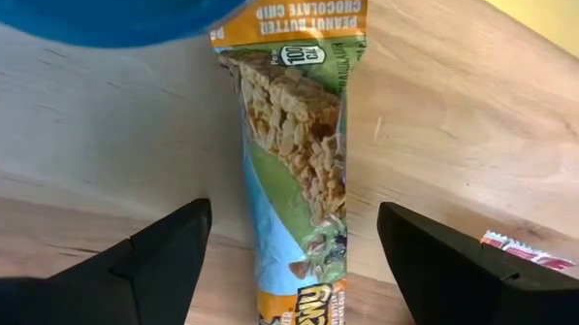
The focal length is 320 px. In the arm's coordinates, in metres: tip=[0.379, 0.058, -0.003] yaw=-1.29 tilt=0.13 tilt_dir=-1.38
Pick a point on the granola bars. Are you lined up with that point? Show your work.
Granola bars: at (298, 170)
Going straight down, the gripper lands at: (299, 217)
Error right in the picture ≈ -0.007 m
Error up in the picture ≈ 0.027 m
Picture right, in the arm's axes = (cos(yaw), sin(yaw)) = (cos(-1.29), sin(-1.29)) = (0.277, -0.961)
Picture up, in the arm's axes = (-sin(yaw), cos(yaw)) = (0.961, 0.277)
Move = error right * picture right + error up * picture up = -0.007 * (0.277, -0.961) + 0.027 * (0.961, 0.277) = (0.024, 0.014) m
Goal = tip + move = (0.379, 0.058) + (0.024, 0.014) = (0.403, 0.072) m
Distance to move = sqrt(0.024^2 + 0.014^2) = 0.028 m
Lined up (within 0.02 m)? 0.028 >= 0.02, so no
